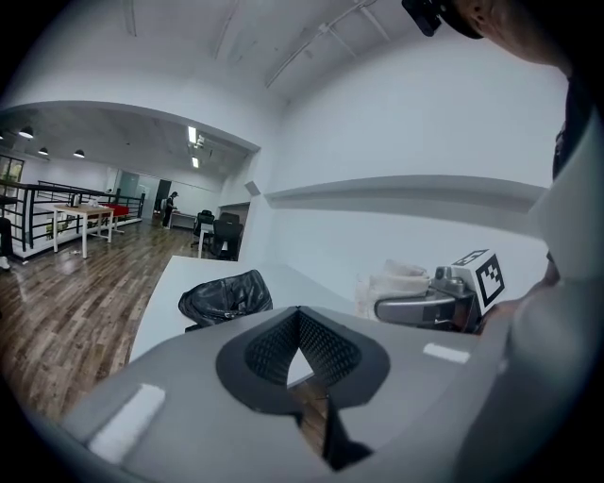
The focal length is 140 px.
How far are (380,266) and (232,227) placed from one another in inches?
89.53

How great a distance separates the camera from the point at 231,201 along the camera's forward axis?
362.1 cm

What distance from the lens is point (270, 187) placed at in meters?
1.657

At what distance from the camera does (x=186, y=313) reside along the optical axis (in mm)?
365

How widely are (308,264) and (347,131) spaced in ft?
3.556

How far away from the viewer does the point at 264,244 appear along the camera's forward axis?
6.176 ft

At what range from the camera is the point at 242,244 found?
6.827 ft

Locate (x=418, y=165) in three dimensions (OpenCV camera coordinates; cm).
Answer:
(54.5, -33.4, 49.3)

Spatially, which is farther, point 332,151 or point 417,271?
point 332,151

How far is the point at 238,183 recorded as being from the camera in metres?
3.433

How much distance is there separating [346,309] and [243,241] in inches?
67.46

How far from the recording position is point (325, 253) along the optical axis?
1074 millimetres

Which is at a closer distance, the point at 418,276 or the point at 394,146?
the point at 418,276

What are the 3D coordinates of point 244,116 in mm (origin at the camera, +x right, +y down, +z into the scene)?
(-721, -1646, 1498)

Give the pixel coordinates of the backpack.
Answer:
(225, 297)

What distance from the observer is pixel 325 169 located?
0.972m

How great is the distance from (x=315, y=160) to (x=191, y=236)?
5190 millimetres

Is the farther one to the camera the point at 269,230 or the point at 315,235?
the point at 269,230
